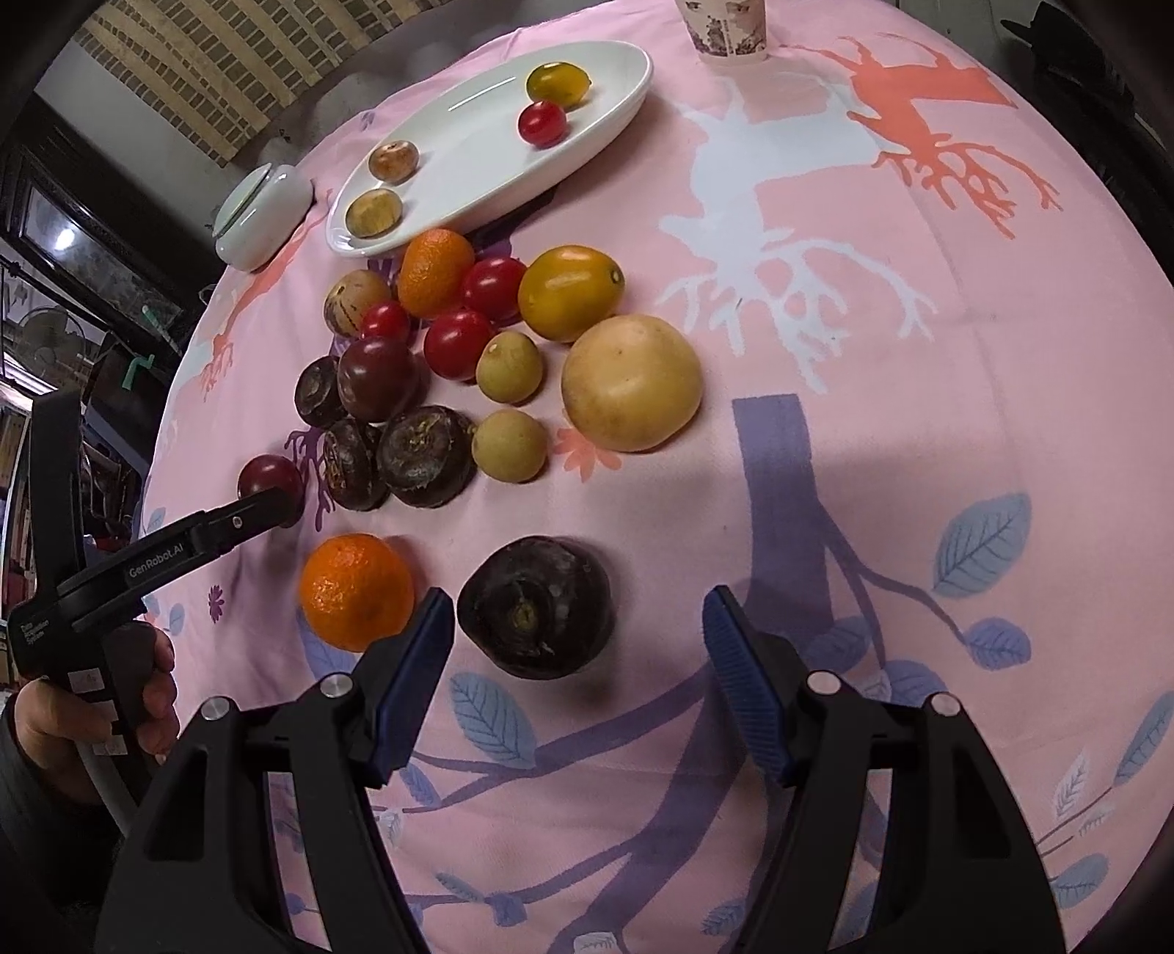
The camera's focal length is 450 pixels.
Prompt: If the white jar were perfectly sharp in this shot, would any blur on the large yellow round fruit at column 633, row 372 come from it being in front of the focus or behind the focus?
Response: in front of the focus

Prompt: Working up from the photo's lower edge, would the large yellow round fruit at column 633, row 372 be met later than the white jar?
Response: no

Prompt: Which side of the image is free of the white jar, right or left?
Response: right

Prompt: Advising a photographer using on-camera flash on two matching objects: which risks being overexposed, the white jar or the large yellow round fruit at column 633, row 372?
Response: the large yellow round fruit

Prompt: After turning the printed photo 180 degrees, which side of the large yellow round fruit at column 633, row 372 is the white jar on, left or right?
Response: right

